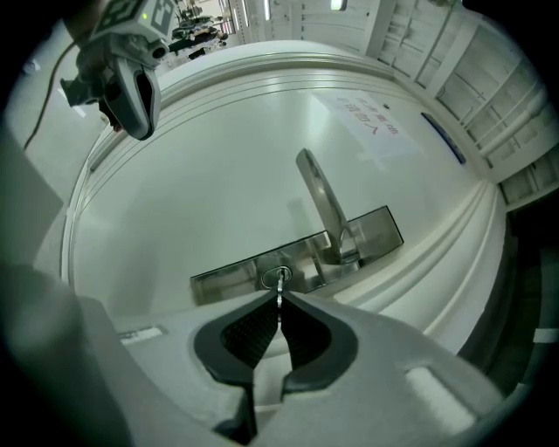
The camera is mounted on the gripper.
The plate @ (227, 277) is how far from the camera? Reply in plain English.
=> Around 0.161 m.
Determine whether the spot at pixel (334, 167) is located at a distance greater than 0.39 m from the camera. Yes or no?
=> No.
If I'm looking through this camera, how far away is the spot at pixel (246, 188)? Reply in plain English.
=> The camera is 0.206 m from the spot at pixel (246, 188).
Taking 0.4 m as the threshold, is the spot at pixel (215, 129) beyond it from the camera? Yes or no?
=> No.
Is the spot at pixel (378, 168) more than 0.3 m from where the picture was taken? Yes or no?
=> No.
